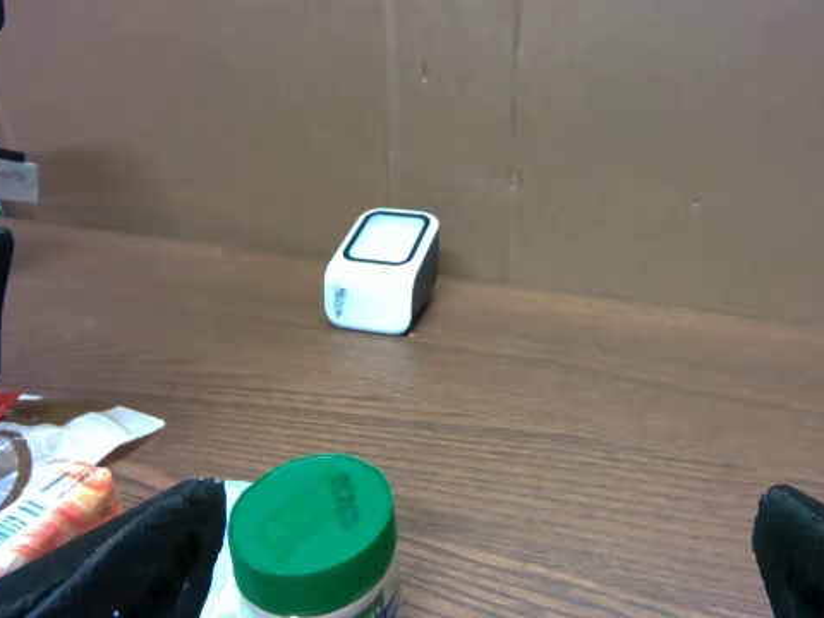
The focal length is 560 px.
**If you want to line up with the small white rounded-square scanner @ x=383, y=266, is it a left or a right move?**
left

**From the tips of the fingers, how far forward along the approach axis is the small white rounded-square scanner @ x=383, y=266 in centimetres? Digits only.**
42.0

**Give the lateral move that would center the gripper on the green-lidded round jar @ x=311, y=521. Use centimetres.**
7.3 left

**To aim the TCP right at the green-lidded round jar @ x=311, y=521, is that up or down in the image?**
down

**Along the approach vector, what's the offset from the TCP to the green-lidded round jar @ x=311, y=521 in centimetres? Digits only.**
9.5

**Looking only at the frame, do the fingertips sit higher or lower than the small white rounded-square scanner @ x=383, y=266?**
lower

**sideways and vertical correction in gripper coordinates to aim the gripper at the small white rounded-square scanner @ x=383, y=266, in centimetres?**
10.4 left, 11.2 down

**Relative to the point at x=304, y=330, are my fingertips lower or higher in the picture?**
lower

